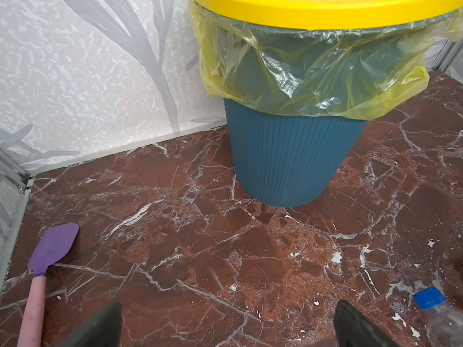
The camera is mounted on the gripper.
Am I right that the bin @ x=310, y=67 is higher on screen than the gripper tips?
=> Yes.
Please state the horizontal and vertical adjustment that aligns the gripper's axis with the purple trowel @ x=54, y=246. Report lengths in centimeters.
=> The gripper should go 29.9 centimeters to the left and 16.1 centimeters down.
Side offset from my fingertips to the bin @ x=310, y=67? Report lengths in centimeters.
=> Should be 7.0 centimeters to the right.
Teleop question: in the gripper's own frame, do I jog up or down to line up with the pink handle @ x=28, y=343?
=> In the tool frame, the vertical direction toward the pink handle @ x=28, y=343 is down.
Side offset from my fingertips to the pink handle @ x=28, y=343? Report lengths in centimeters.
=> Should be 27.0 centimeters to the left.
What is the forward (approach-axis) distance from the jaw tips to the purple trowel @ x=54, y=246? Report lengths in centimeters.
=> Around 23.9 centimeters to go.
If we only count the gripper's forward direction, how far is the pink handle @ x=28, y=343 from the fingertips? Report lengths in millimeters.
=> I'd say 118 millimeters.
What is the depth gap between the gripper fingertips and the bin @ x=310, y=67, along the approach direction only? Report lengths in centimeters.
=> Around 13.7 centimeters forward.
